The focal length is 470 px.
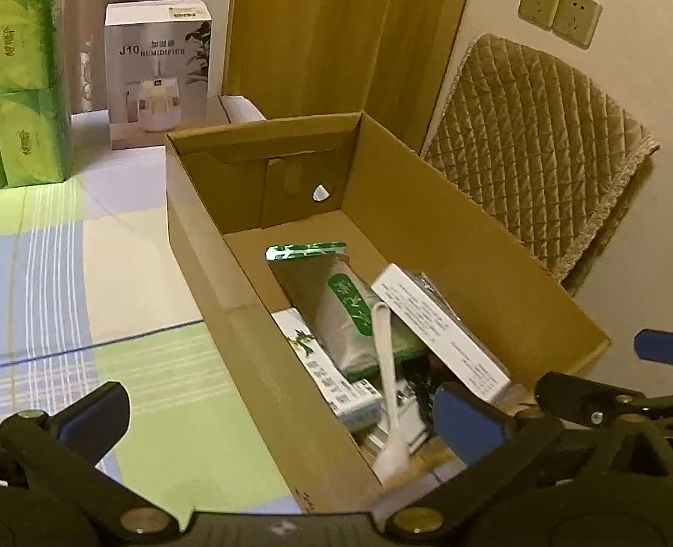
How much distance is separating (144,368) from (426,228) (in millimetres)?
281

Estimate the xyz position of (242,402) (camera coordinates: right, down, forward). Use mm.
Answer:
(-71, 100, 348)

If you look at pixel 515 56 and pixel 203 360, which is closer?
pixel 203 360

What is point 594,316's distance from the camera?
2.531ft

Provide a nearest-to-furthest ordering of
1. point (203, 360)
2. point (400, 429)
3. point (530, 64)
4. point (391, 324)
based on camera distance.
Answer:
point (400, 429), point (391, 324), point (203, 360), point (530, 64)

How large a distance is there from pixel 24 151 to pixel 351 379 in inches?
17.62

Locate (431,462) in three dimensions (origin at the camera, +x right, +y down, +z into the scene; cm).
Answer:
(4.6, 8.7, 20.3)

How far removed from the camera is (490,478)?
72mm

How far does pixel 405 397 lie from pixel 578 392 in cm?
16.4

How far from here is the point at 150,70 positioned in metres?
0.504

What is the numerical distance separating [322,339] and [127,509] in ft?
0.931

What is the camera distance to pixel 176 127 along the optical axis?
576 mm

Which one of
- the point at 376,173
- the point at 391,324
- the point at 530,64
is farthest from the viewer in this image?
the point at 530,64

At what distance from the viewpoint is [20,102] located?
401 mm

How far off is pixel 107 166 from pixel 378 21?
558 mm

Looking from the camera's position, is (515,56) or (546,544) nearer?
(546,544)

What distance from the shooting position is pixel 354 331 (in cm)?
34.0

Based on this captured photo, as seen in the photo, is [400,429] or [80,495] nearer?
[80,495]

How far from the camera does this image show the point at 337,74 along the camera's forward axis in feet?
2.689

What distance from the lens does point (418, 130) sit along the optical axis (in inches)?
40.77

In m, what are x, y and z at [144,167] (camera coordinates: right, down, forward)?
(-0.240, -0.135, 0.545)

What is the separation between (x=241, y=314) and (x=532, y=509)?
242 millimetres

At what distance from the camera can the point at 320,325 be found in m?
0.350
